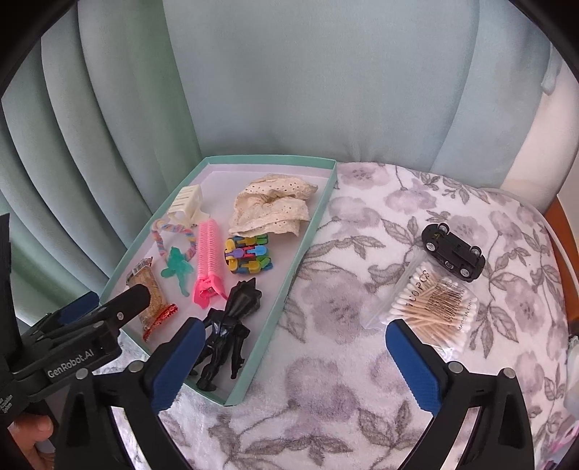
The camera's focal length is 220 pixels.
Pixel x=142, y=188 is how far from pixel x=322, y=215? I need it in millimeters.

approx. 287 millimeters

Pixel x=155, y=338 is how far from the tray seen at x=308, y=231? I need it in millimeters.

approx. 202 millimeters

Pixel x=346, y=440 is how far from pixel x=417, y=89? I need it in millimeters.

approx. 352 millimeters

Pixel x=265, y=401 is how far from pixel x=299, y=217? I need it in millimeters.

approx. 169 millimeters

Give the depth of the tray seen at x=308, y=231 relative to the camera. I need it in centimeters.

approx. 21.1 centimeters

